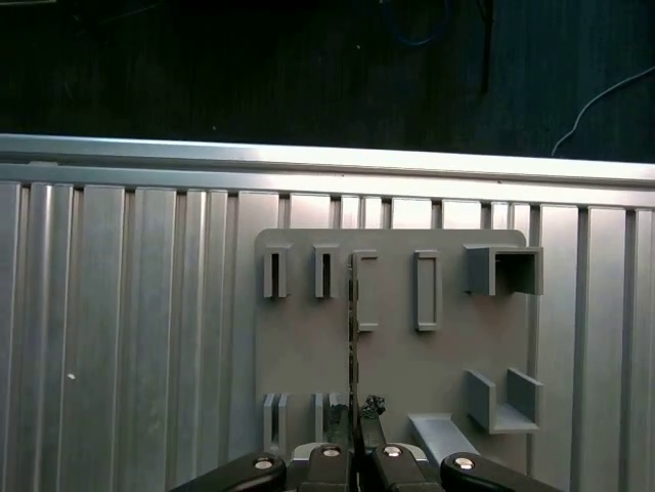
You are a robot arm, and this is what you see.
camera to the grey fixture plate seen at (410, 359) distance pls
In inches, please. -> 12.1 in.
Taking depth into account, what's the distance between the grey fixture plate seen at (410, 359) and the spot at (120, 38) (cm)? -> 124.5 cm.
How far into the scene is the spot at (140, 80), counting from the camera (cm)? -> 112.8 cm.
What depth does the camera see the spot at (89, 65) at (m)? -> 1.126 m.
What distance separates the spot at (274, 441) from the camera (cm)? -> 28.7 cm.
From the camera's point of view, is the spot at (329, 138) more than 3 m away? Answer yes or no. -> No.
